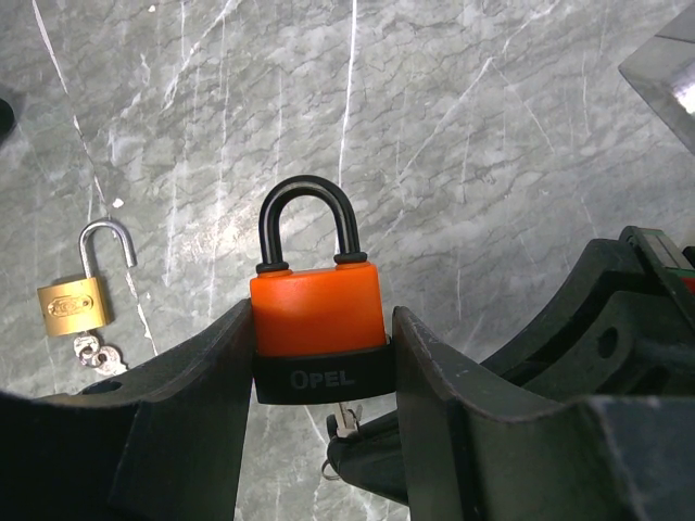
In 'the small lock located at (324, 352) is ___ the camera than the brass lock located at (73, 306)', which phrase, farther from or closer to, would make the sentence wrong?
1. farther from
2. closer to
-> 1
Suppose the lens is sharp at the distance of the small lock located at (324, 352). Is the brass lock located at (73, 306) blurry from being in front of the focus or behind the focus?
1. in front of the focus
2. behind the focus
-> 2
